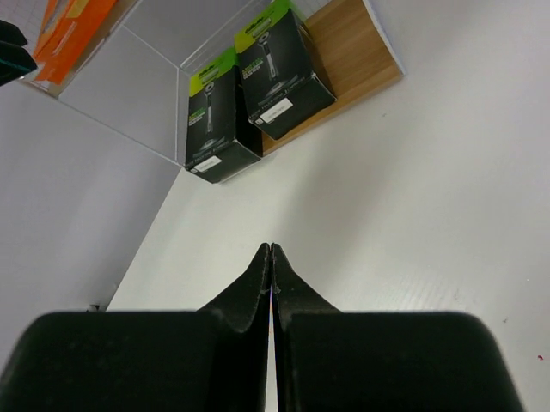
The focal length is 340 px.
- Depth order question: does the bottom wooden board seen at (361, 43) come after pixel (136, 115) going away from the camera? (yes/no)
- no
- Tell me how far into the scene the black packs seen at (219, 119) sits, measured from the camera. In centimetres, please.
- ~45.6 cm
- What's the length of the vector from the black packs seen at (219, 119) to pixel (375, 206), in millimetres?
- ~239 mm
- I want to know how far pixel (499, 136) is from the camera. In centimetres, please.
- ~29.9 cm
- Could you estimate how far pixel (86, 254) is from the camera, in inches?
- ~24.0 in
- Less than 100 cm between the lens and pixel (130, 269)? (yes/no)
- yes
